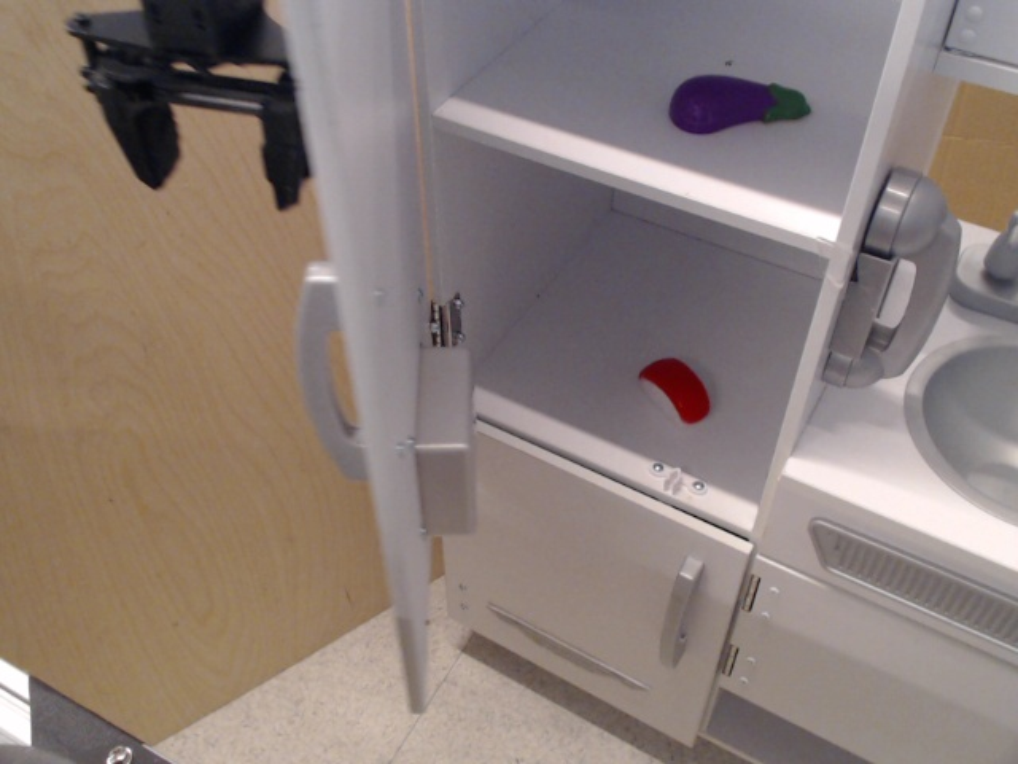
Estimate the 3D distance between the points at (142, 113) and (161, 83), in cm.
1.7
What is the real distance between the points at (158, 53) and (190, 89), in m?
0.020
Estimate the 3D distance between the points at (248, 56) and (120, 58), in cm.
5.7
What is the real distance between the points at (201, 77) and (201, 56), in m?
0.024
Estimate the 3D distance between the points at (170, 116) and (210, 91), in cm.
4.4
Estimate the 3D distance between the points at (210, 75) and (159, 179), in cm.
5.5
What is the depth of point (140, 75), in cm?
37.6
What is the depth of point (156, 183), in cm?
40.5
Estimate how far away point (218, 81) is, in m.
0.375
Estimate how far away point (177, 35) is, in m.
0.350
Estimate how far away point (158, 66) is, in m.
0.381
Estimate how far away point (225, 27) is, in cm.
35.3
